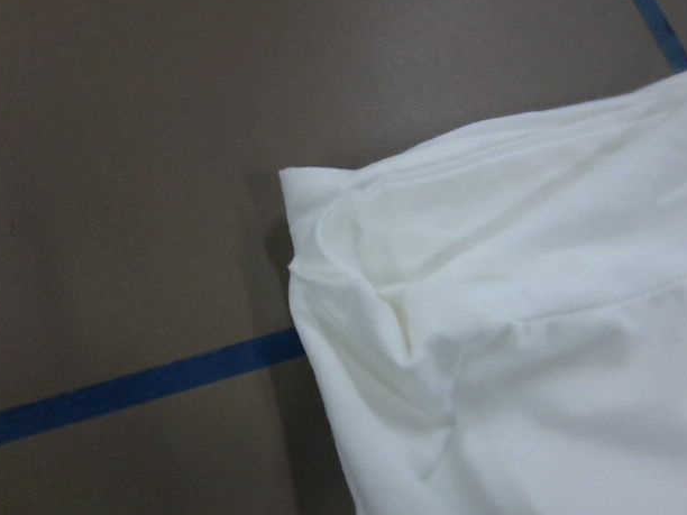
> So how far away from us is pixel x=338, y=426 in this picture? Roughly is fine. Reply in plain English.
From where the picture was taken, pixel x=338, y=426 is about 16 centimeters away.
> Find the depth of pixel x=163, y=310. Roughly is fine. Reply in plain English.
In this image, the depth of pixel x=163, y=310 is roughly 17 centimeters.
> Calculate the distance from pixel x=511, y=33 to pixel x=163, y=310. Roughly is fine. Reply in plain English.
The straight-line distance between pixel x=511, y=33 and pixel x=163, y=310 is 17 centimeters.
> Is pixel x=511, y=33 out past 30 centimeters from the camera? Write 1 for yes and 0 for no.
0
